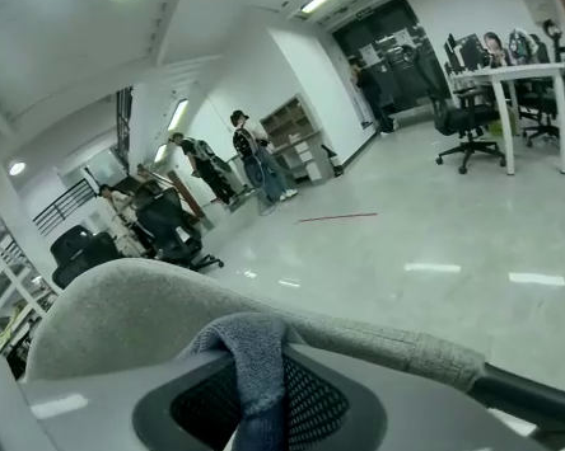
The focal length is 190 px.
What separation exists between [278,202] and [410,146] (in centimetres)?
211.3

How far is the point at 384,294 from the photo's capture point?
0.85 metres

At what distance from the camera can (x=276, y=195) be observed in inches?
115.94

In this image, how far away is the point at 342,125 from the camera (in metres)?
3.02

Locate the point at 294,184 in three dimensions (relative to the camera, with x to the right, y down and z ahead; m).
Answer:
(0.211, -0.708, 3.355)

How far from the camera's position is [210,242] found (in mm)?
2467

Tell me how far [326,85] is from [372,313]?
3.39 m

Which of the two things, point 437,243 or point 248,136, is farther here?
point 248,136

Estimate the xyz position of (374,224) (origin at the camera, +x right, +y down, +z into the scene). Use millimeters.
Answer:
(682, -20, 1374)

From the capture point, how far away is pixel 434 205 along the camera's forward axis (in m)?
1.20

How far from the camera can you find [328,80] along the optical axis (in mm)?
2924

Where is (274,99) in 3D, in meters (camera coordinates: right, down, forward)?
(-0.102, -1.942, 2.758)

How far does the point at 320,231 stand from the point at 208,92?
3.69 meters

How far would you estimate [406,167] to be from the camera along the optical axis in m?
1.95

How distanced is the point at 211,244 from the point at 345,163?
7.595 feet

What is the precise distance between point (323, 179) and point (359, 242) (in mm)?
1655

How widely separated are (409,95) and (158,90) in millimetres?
4804

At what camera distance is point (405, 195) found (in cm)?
150.5

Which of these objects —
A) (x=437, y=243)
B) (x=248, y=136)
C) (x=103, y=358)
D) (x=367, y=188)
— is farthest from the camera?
(x=248, y=136)

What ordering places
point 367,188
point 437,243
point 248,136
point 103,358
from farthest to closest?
point 248,136 → point 367,188 → point 437,243 → point 103,358

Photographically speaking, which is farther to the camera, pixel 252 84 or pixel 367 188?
pixel 252 84

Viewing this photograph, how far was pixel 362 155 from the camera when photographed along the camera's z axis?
3105 mm

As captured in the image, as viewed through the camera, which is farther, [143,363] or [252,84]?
[252,84]
